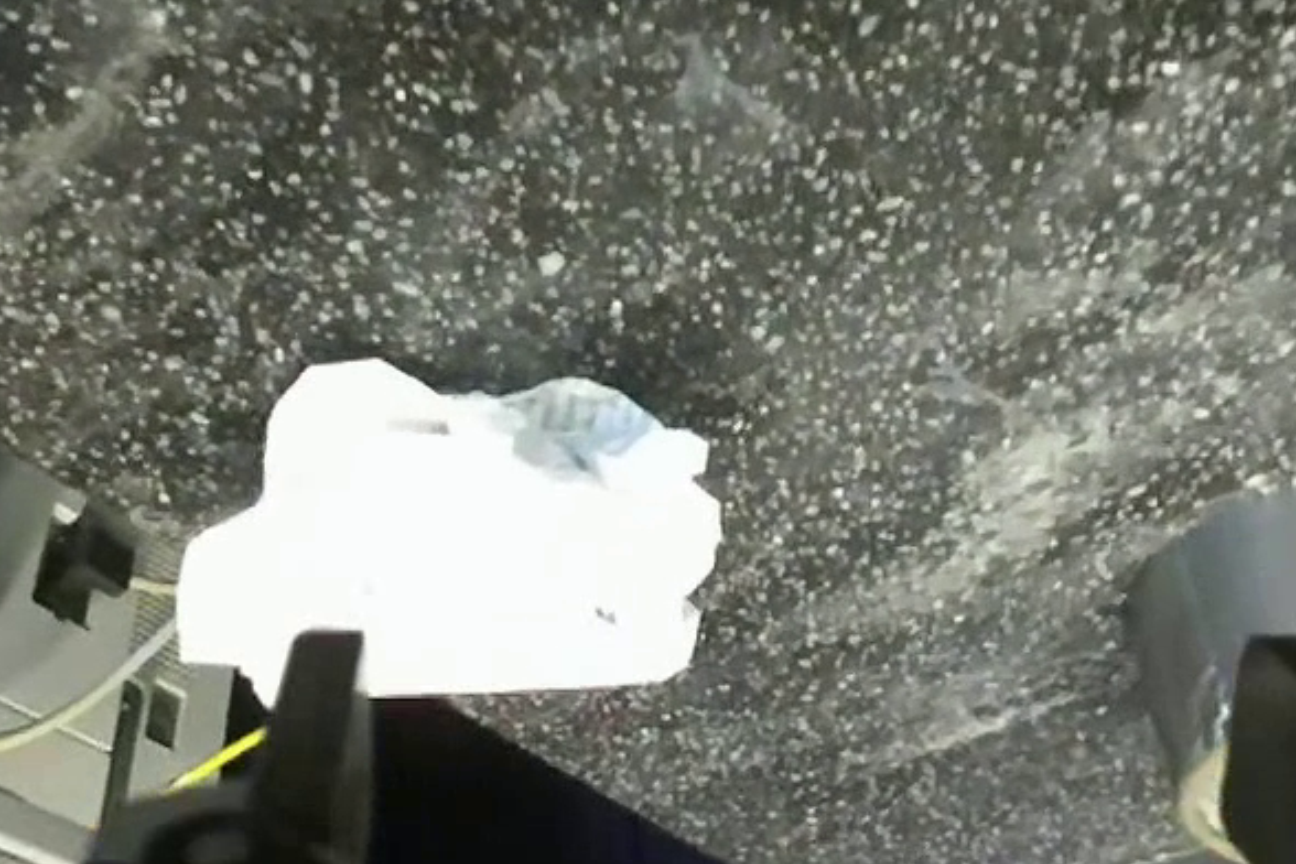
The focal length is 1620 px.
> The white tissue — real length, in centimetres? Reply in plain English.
Maybe 9.0 centimetres.
